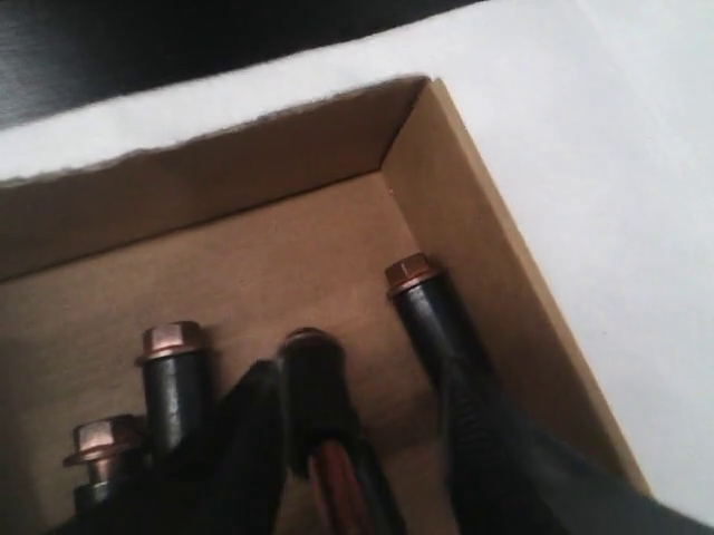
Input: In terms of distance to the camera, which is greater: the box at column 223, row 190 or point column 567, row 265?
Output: point column 567, row 265
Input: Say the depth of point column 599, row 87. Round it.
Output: ~24 cm
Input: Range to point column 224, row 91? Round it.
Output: ~20 cm
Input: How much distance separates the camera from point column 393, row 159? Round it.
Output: ~19 cm
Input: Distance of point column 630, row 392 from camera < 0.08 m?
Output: nope
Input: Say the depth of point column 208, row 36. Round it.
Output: ~21 cm
